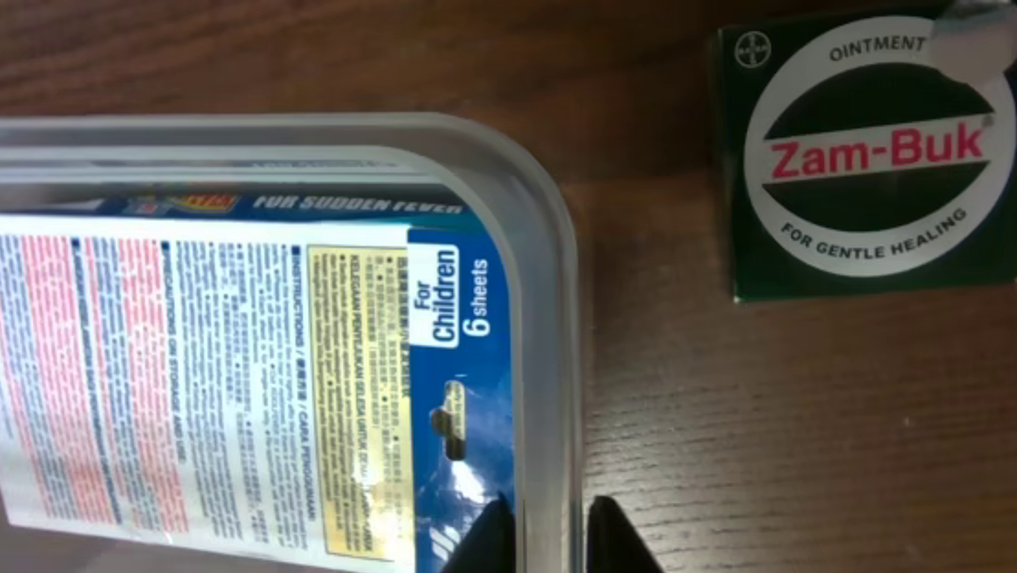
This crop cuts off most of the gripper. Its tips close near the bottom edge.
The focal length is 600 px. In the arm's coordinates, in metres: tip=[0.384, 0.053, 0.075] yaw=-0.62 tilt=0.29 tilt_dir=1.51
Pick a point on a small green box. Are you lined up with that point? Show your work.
Small green box: pixel (872, 147)
Where the gripper would land: (597, 390)
Error right in the picture ~ 0.062 m
Error up in the picture ~ 0.066 m
Picture right, in the arm's axes = (cos(yaw), sin(yaw)) = (cos(-0.62), sin(-0.62)) = (0.814, -0.581)
Picture up, in the arm's axes = (-sin(yaw), cos(yaw)) = (0.581, 0.814)
Move = error right * picture right + error up * picture up = 0.062 * (0.814, -0.581) + 0.066 * (0.581, 0.814) = (0.089, 0.018) m
Target = tip + move = (0.384, 0.053) + (0.089, 0.018) = (0.473, 0.071) m
Distance to move = sqrt(0.089**2 + 0.018**2) = 0.091 m
Lined up (within 0.02 m)? 0.091 >= 0.02, so no
